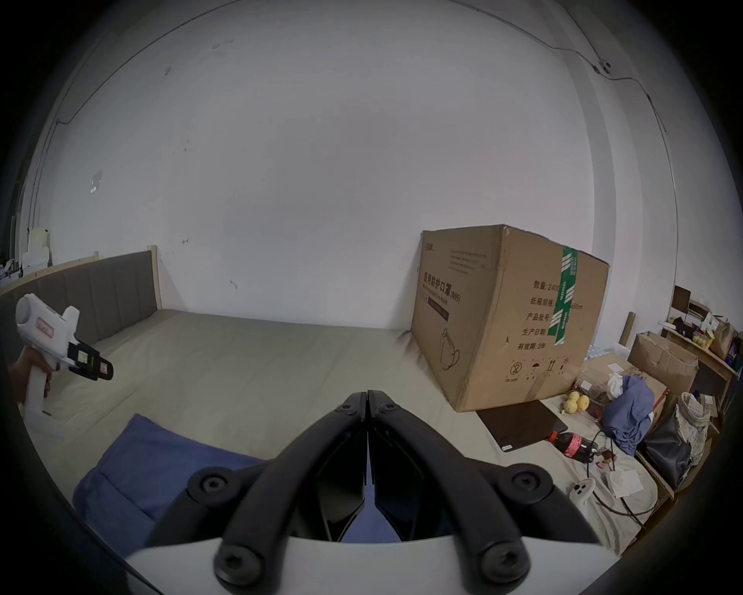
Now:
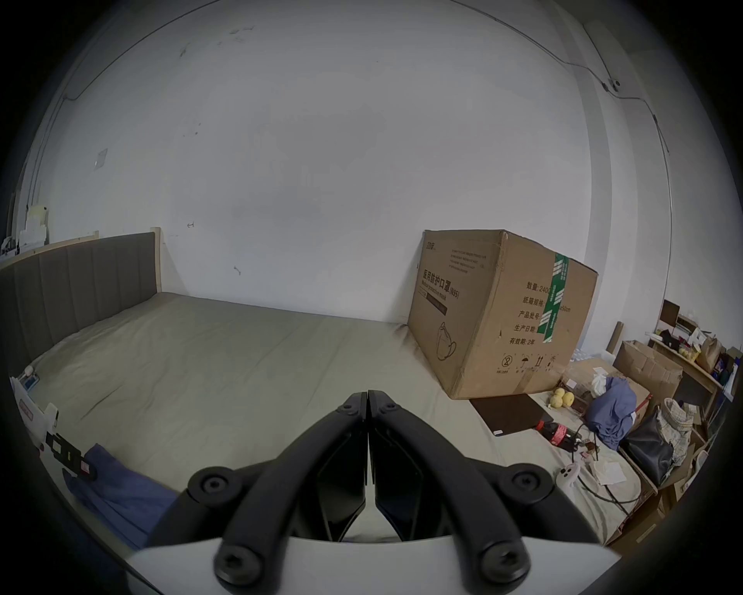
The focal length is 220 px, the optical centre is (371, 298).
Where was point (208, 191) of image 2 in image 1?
[200, 206]
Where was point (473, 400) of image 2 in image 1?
[480, 411]
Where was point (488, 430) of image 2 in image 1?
[496, 443]
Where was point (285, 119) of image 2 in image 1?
[271, 128]
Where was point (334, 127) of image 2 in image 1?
[321, 131]
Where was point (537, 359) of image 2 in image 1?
[549, 363]
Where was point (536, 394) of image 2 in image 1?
[549, 399]
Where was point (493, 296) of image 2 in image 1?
[497, 299]
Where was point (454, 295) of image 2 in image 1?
[455, 299]
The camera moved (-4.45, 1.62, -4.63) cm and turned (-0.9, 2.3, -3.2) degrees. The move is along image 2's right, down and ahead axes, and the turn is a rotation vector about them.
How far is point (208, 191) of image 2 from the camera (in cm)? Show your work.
Same point in image 1: (200, 206)
Lens distortion: too large to triangulate
Estimated depth ≈ 86.2 cm
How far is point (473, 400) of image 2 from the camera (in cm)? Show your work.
Same point in image 1: (480, 411)
Lens distortion: too large to triangulate
Estimated depth ≈ 58.9 cm
